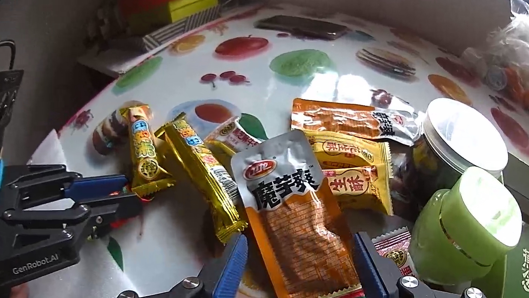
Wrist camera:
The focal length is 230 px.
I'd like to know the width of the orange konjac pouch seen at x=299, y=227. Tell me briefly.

51 mm

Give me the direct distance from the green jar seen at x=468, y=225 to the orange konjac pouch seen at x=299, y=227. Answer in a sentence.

My estimate is 89 mm.

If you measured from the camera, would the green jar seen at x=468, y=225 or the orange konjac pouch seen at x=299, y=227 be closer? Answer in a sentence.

The green jar sits closer.

